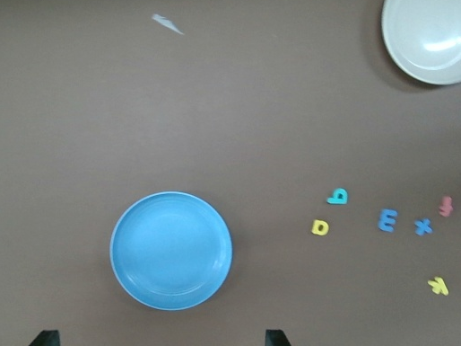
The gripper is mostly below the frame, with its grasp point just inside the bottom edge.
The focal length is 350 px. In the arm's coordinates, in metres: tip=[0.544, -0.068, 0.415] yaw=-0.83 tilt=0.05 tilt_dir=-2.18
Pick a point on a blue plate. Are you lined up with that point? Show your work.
Blue plate: pixel (169, 251)
Spot straight below the gripper: (176, 209)
Offset right in the image ~ -0.012 m
Offset up in the image ~ -0.070 m
Image right, in the arm's axes = (cos(yaw), sin(yaw)) = (cos(-0.83), sin(-0.83)) = (0.675, -0.738)
Image up, in the arm's axes = (-sin(yaw), cos(yaw)) = (0.738, 0.675)
Move = offset right * image right + offset up * image up = -0.012 * (0.675, -0.738) + (-0.070) * (0.738, 0.675) = (-0.060, -0.038) m
Goal = tip + move = (0.544, -0.068) + (-0.060, -0.038) = (0.484, -0.106) m
Length of the move = sqrt((-0.060)**2 + (-0.038)**2) = 0.071 m
Lined up (within 0.02 m)? 0.071 >= 0.02, so no
